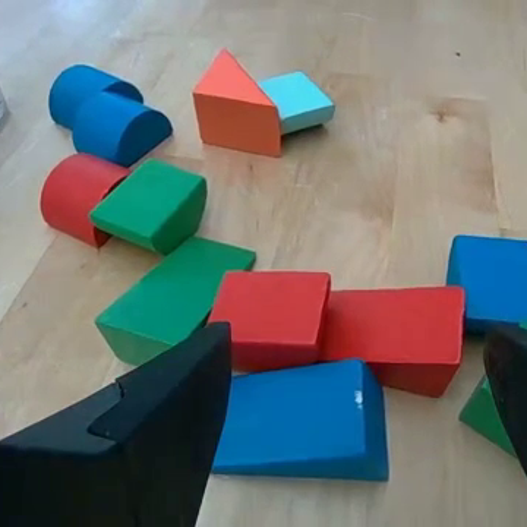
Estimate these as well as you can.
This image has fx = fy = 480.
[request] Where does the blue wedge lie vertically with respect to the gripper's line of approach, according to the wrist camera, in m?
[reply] Move 0.032 m down.
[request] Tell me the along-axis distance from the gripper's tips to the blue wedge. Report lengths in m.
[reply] The blue wedge is 0.017 m ahead.
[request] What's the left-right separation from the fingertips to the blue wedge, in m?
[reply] Maybe 0.014 m left.
